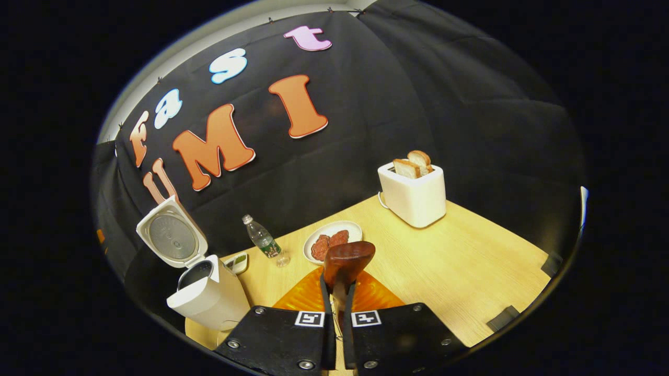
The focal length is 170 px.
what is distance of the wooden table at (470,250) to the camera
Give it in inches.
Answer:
Close to 9.7 inches.
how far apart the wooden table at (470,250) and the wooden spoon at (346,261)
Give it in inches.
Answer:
The distance is about 13.1 inches.
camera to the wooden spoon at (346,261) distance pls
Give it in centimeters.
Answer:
Roughly 9.2 centimeters.
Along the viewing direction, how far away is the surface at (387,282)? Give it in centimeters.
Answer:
I'd say 29.0 centimeters.
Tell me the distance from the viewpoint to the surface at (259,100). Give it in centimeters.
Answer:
Roughly 49.7 centimeters.
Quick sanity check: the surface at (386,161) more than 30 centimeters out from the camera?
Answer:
yes
